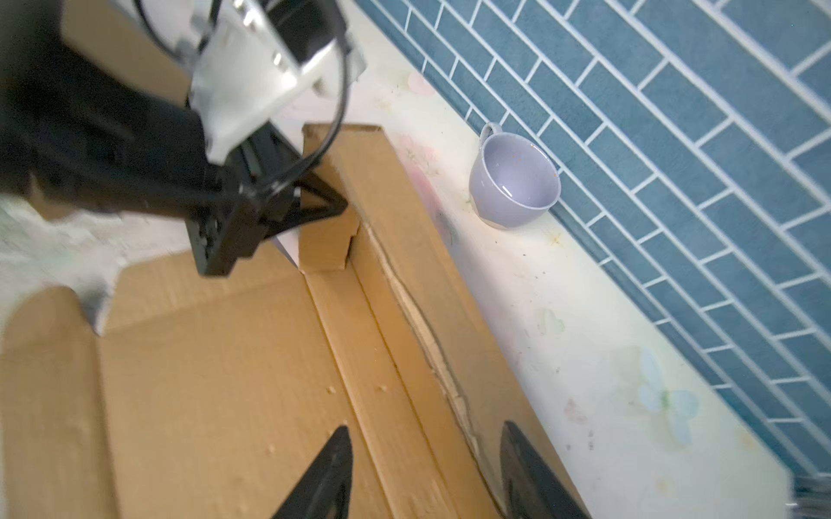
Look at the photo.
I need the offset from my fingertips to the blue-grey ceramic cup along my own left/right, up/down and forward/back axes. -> right: 144 mm / up: 4 mm / forward: 386 mm
